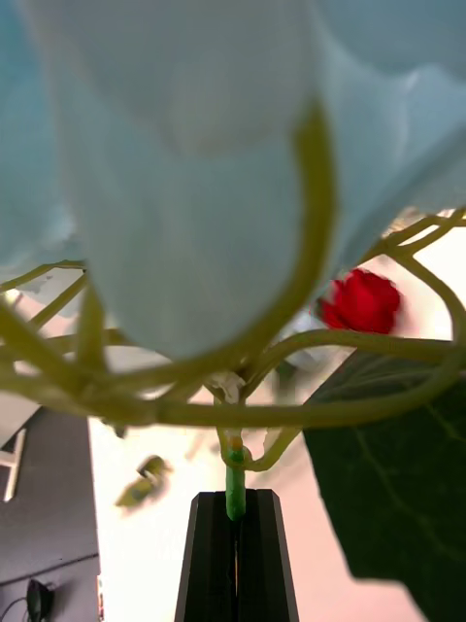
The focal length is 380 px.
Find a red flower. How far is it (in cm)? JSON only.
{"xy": [363, 301], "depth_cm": 39.9}
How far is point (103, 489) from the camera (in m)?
0.636
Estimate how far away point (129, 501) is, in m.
0.552
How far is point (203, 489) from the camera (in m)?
0.487
